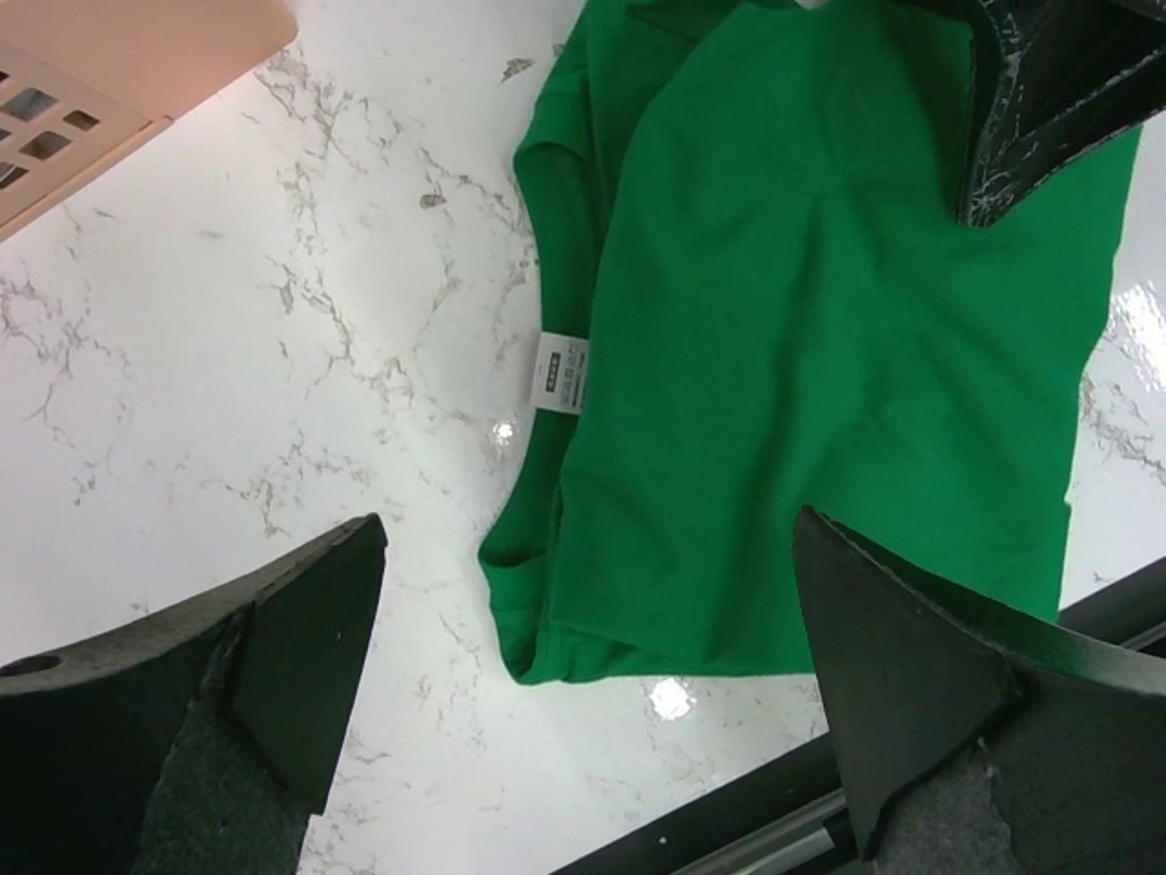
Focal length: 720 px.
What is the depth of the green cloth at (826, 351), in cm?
27.9
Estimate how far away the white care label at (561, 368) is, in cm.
29.0
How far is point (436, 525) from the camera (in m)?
0.304
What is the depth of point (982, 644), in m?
0.079
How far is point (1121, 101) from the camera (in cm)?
20.5
